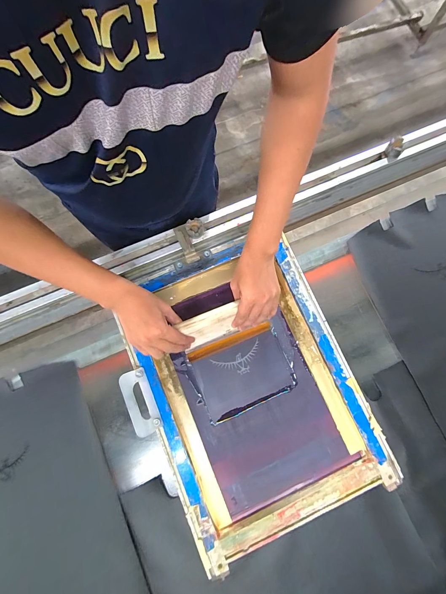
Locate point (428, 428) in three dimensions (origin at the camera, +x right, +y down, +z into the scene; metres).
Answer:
(0.408, 0.262, 0.542)

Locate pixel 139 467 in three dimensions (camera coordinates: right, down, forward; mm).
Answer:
(-160, 328, 524)

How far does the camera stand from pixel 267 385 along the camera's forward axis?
0.563 m

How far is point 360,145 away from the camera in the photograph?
1.539 metres

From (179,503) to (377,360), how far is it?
0.484m

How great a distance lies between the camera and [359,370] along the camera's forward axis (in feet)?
1.879

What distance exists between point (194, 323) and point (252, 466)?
30.2 centimetres

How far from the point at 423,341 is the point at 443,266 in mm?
173

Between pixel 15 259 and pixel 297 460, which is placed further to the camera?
pixel 297 460

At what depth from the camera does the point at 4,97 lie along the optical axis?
0.612ft

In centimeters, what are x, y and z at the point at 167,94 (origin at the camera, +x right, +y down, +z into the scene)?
(-4.7, -17.2, 23.2)

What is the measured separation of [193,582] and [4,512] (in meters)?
0.362

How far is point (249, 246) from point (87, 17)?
1.064 feet

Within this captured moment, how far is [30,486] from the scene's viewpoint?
515mm

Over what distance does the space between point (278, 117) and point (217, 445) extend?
56.0cm

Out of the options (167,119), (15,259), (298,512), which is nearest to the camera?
(167,119)

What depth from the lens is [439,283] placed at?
0.595m

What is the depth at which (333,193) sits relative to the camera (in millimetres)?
640

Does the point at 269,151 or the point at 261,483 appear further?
the point at 261,483

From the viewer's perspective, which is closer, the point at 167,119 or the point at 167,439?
the point at 167,119

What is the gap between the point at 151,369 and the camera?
542 millimetres

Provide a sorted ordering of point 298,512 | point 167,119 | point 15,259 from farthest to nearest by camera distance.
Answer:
point 298,512
point 15,259
point 167,119

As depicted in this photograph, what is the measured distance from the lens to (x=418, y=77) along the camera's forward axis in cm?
151.7
